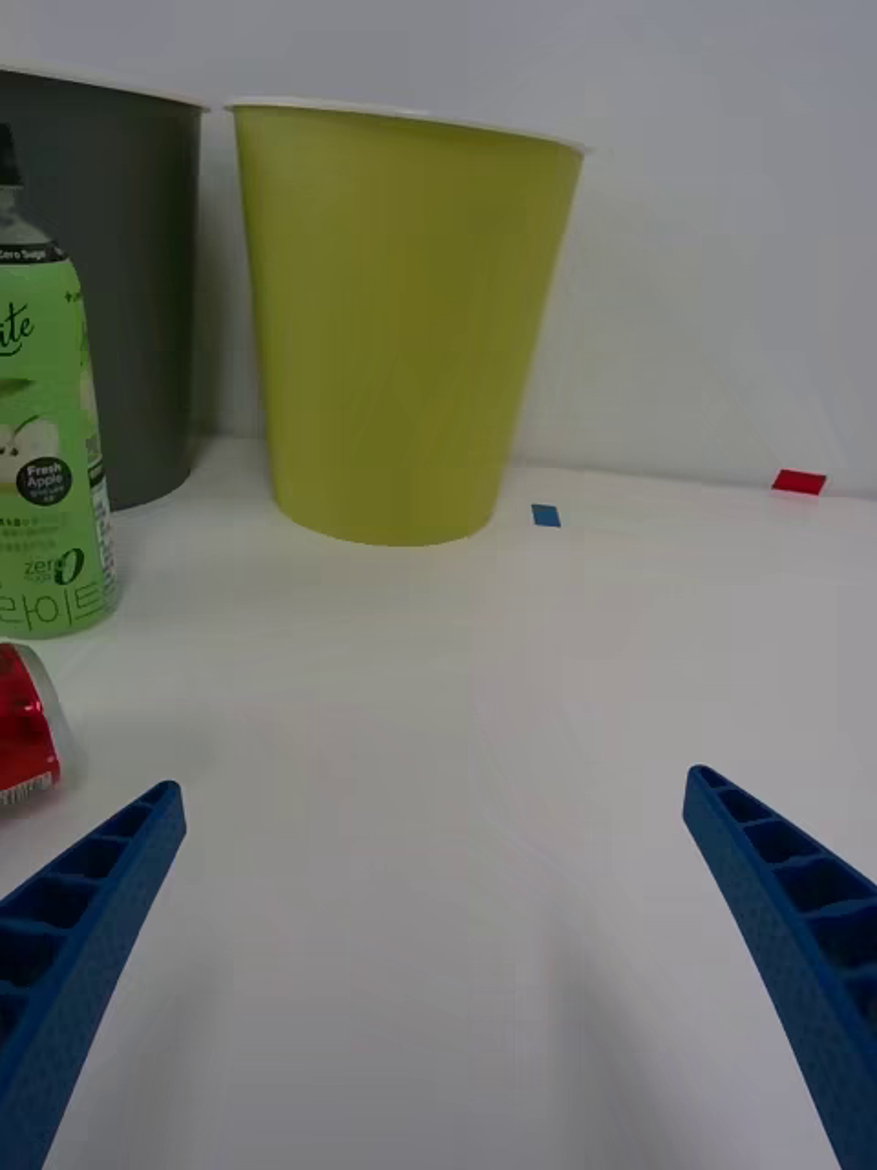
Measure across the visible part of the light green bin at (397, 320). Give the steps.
Actual size: about 22.7 cm
Edges: (337, 537), (408, 115)
Size in pixels = sqrt((408 - 337)^2 + (537 - 115)^2) = 428 px
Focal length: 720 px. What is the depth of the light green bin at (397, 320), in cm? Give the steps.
Depth = focal length * actual size / size in pixels = 720 * 22.7 / 428 = 38.2 cm
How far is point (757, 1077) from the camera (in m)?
0.195
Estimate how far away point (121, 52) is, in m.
0.454
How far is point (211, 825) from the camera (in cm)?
24.9
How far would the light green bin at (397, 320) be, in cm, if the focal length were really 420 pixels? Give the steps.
Depth = focal length * actual size / size in pixels = 420 * 22.7 / 428 = 22.3 cm
